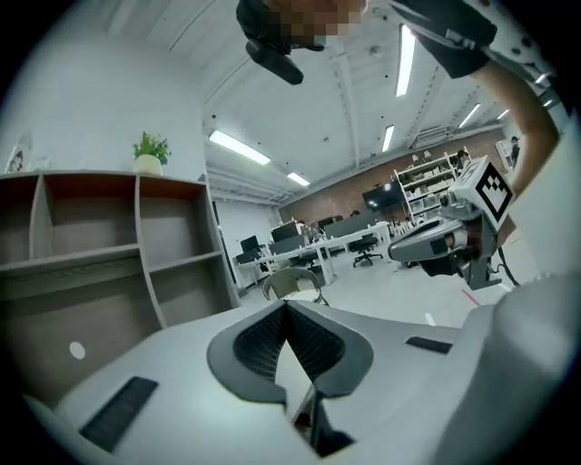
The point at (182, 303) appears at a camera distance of 0.39 m.
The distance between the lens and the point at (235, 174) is 2.89 m.
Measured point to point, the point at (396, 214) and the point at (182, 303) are 5.28 m apart.
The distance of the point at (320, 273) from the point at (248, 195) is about 3.15 m.
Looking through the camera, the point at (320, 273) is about 2.93 m away.
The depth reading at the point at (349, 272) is 2.57 m.
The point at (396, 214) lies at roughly 3.83 m from the camera.
